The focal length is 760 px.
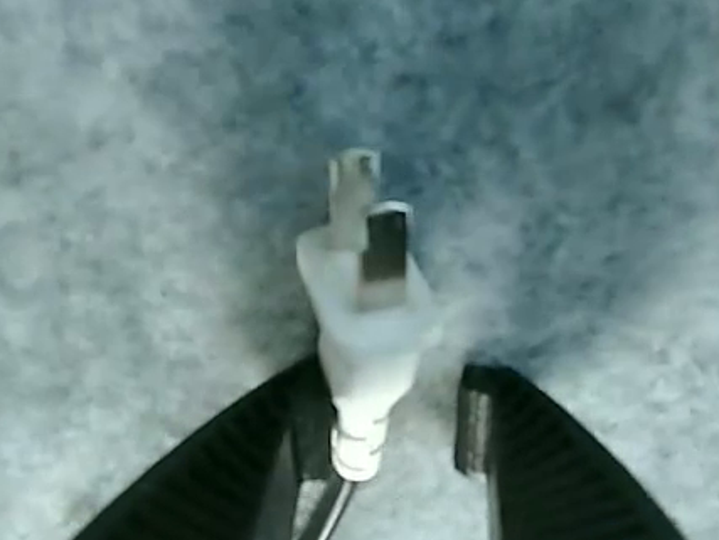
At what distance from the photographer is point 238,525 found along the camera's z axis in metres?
0.09

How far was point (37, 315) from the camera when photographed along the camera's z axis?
0.379 feet

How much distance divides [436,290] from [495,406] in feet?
0.06

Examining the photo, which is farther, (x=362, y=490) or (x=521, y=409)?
(x=362, y=490)

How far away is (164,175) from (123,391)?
37 mm

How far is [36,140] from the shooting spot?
0.336 ft

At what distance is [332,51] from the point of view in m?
0.10

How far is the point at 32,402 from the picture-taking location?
0.404 ft

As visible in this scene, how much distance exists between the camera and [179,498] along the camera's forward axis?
0.09m

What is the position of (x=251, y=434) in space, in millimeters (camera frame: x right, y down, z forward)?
(-14, 22, 102)

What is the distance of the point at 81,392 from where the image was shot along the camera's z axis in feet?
0.40

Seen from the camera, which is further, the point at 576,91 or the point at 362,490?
the point at 362,490

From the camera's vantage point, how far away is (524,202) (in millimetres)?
104

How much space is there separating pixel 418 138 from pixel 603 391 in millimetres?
51

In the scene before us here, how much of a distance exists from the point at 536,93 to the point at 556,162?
1.0 centimetres

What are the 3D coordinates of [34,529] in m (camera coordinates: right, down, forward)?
(-0.055, 0.044, 0.136)

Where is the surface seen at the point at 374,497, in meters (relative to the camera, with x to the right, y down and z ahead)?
(0.003, 0.038, 0.130)

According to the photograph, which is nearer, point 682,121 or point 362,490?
point 682,121

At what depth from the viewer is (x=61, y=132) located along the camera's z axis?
0.10 metres

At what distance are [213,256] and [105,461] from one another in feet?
0.14

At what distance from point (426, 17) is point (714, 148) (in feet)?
0.14
